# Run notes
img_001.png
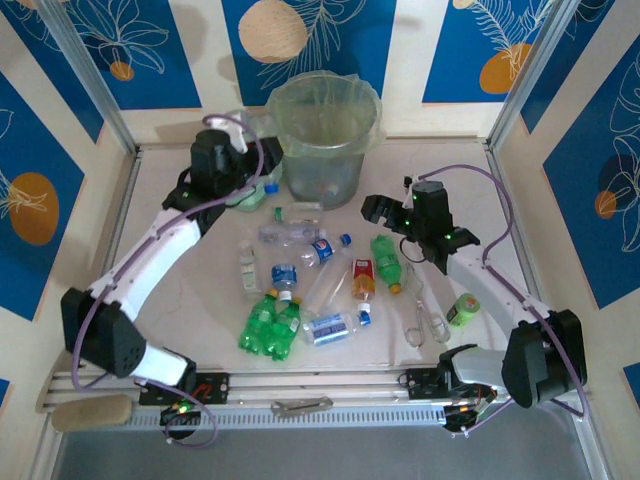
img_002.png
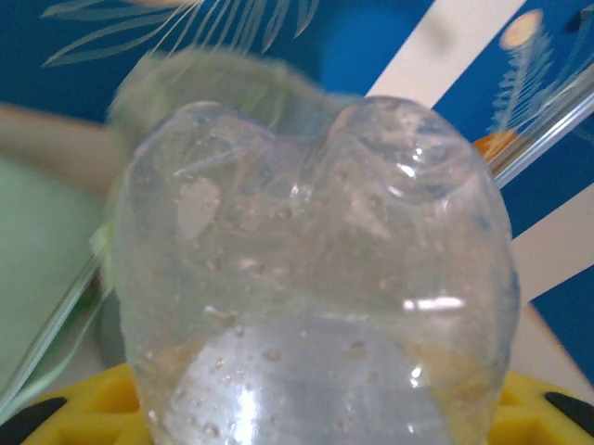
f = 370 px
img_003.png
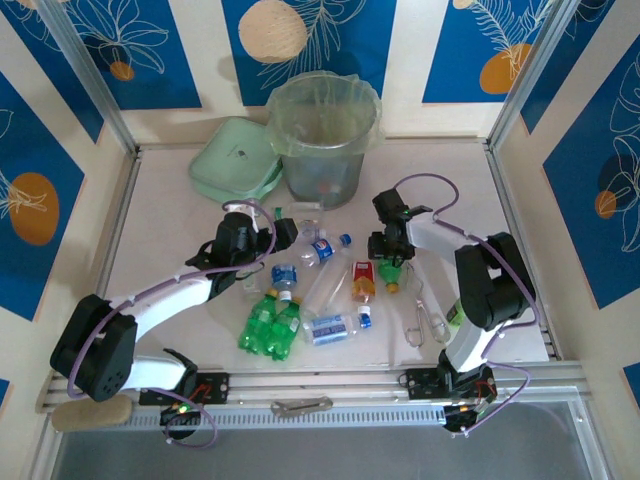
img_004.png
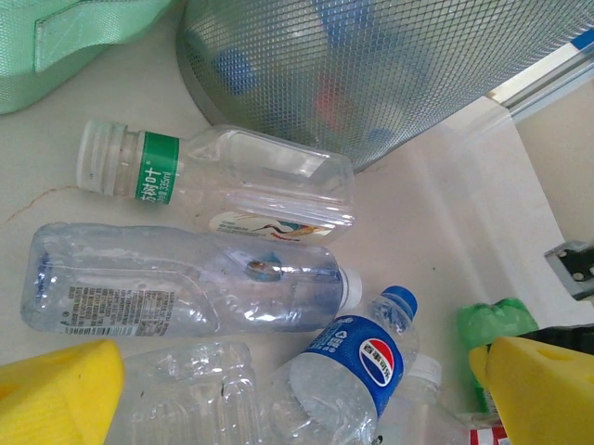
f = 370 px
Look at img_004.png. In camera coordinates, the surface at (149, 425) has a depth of 0.14 metres.
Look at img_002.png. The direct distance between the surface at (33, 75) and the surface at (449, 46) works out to 0.48 metres.
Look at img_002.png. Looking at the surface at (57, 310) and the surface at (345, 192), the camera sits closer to the surface at (345, 192).
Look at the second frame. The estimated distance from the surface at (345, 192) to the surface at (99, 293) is 0.30 metres.
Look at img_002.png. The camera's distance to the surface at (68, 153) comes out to 0.42 metres.
